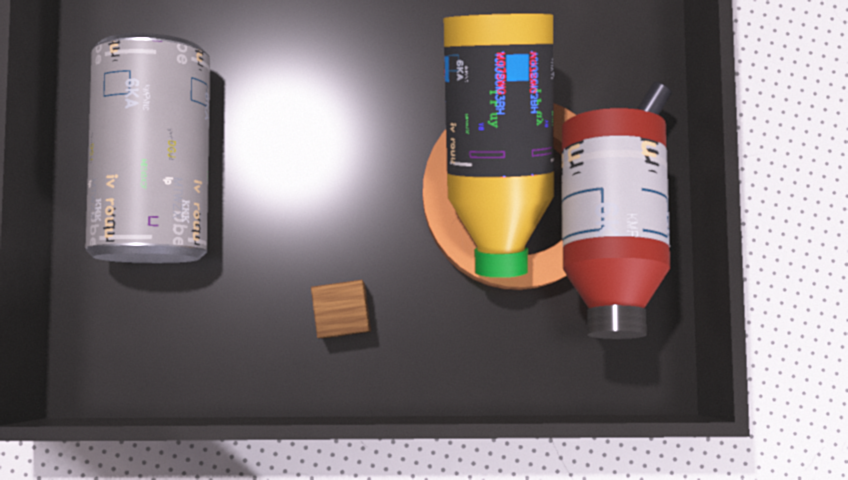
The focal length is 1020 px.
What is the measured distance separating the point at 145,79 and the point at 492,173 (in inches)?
7.72

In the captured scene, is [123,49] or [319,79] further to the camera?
[319,79]

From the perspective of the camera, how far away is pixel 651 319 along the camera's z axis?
61.0cm

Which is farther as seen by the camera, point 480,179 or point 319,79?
point 319,79

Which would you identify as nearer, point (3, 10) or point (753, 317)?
point (3, 10)

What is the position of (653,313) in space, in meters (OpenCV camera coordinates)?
(0.137, 0.044, 0.610)

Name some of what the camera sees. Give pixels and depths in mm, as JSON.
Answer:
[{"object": "block", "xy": [340, 309], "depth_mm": 581}]

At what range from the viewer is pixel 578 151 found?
1.756 ft

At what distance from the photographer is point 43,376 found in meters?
0.602

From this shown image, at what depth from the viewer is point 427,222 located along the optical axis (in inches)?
23.91

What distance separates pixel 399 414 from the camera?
60.3 cm

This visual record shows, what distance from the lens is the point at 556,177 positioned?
61.9cm

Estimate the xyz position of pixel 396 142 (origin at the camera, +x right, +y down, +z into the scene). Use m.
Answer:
(-0.017, -0.059, 0.621)

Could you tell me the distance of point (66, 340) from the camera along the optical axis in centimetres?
60.8

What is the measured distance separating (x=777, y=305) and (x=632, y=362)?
0.310 ft

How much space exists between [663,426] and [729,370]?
0.047 m

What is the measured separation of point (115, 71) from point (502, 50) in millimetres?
212

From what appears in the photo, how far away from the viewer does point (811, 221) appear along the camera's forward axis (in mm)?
619
